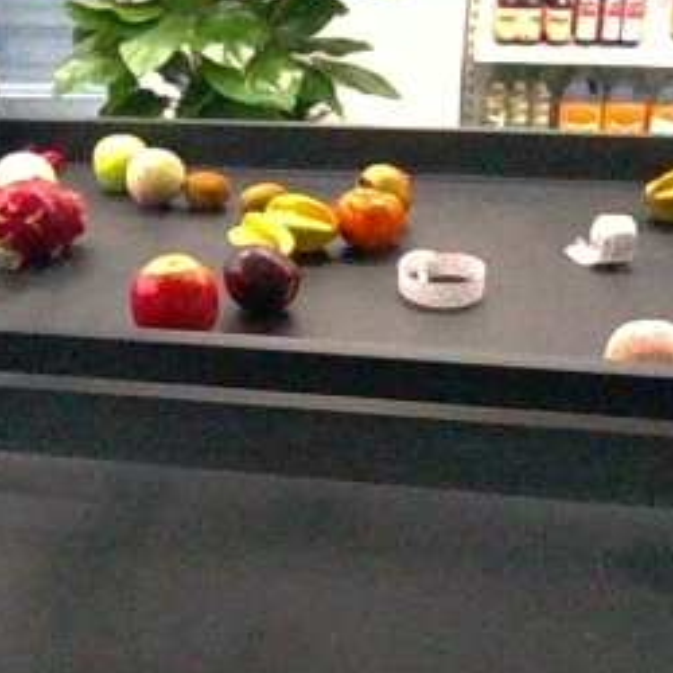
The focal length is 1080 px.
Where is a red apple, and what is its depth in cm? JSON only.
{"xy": [176, 294], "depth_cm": 110.5}
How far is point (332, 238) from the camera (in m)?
1.29
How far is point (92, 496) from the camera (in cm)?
87.9
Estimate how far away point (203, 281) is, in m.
1.12
